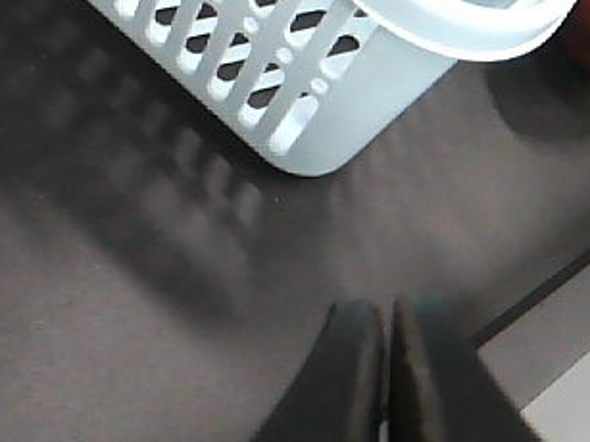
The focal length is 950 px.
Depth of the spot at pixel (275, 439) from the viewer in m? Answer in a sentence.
The depth is 0.085m.

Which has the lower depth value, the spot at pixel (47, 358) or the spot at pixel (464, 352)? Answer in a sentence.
The spot at pixel (464, 352) is closer.

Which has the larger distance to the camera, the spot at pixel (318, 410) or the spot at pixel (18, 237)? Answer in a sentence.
The spot at pixel (18, 237) lies farther out.

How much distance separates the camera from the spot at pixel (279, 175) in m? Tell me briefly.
Close to 0.398m.

